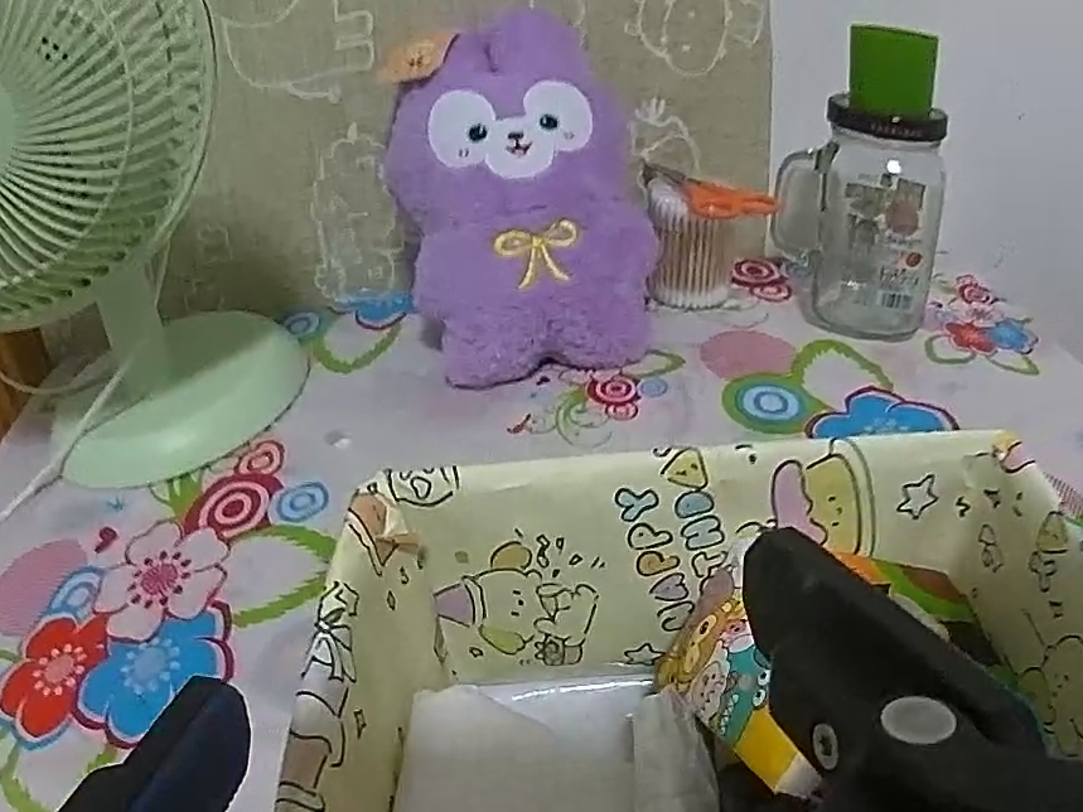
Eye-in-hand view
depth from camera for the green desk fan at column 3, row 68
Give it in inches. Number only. 8.2
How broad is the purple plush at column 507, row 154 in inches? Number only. 4.8
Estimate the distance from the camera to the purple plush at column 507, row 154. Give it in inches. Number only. 15.2
